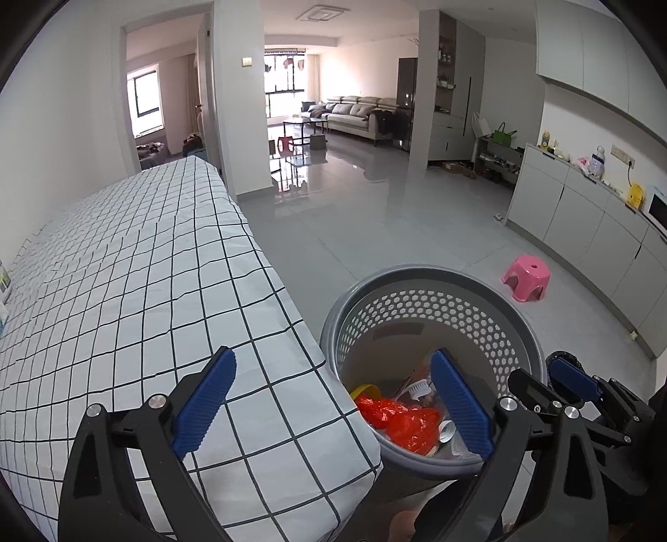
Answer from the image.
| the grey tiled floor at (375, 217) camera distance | 195 cm |
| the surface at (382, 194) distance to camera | 231 cm |
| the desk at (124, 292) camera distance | 25 cm |
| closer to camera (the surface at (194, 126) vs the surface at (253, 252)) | the surface at (253, 252) |
